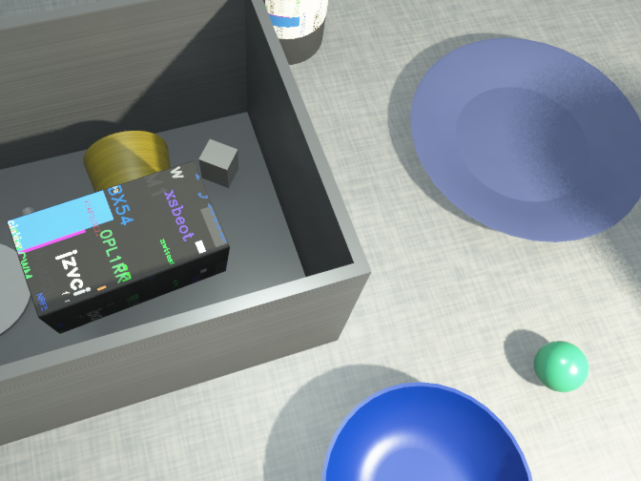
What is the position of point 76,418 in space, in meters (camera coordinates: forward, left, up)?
(0.466, 0.193, -0.141)

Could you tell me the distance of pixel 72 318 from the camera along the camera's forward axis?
416 millimetres

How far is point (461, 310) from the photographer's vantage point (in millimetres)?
549

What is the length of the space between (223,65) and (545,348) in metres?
0.372

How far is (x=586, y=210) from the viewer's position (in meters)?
0.590

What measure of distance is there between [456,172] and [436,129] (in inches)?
2.01

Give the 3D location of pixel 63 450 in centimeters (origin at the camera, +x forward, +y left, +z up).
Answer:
(46.7, 20.5, -16.7)

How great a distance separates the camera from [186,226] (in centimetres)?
41.7

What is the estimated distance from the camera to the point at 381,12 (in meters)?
0.686

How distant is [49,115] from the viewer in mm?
515

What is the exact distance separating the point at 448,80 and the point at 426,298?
0.788 feet

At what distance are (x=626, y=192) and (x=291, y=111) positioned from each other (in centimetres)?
36.4

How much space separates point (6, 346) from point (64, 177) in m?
0.165

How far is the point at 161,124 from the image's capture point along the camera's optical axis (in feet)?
1.905

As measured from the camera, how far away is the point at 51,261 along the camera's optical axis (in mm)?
391

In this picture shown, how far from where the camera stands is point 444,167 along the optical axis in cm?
59.3

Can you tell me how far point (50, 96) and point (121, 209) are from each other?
0.518 feet

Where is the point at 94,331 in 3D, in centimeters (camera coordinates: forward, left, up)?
(50.5, 19.4, -7.8)
